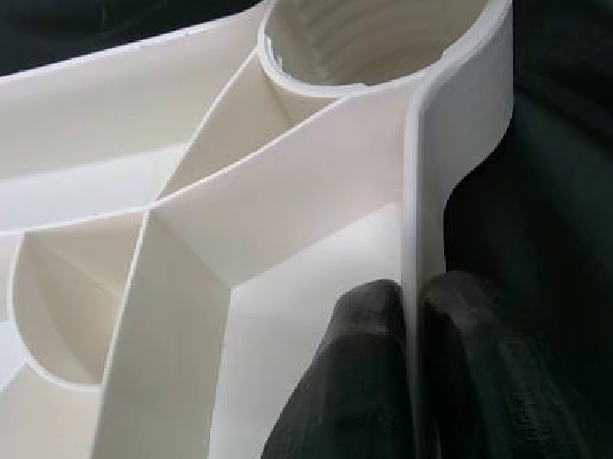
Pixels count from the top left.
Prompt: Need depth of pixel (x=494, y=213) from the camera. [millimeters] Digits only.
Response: 121

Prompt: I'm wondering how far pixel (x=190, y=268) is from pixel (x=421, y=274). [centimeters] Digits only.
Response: 6.0

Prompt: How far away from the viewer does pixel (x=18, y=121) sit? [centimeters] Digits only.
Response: 18.9

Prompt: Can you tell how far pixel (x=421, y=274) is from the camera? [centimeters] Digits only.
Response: 9.5

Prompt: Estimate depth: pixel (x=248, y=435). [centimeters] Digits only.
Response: 12.1

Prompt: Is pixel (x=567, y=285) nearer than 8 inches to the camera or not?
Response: Yes

